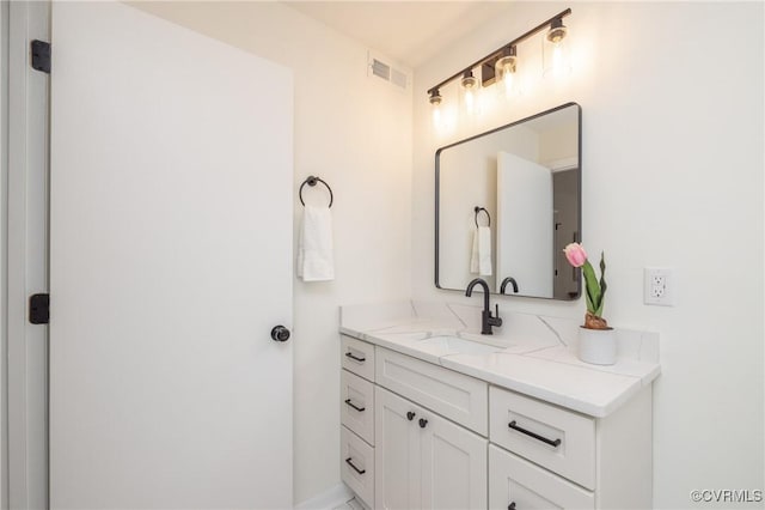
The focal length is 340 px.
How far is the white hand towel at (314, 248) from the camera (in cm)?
160.2
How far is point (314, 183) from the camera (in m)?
1.652
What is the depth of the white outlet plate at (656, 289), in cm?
115.7
